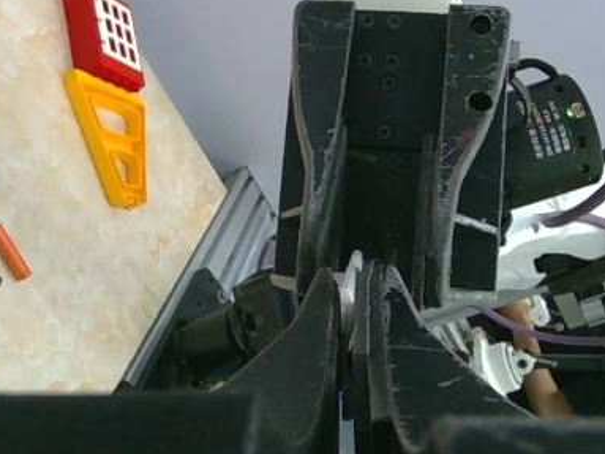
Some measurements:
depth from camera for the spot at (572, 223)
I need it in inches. 18.3in.
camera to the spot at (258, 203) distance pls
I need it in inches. 35.6in.
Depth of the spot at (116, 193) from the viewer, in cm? 63.8cm.
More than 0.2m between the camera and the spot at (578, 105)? Yes.
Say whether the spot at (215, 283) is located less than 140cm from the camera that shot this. Yes.
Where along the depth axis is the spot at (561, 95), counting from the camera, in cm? 31.6cm.
